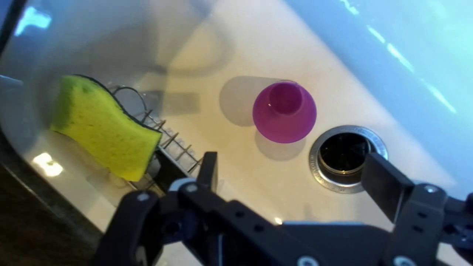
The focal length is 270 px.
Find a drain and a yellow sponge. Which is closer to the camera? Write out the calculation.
Drain: pixel (344, 153), depth: about 42.3 cm
Yellow sponge: pixel (107, 128), depth: about 28.9 cm
Depths: 28.9 < 42.3
Answer: yellow sponge
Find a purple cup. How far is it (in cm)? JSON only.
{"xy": [284, 112], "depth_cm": 41.0}
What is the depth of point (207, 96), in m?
0.436
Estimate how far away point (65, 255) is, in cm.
28.4
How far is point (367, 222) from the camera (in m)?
0.440
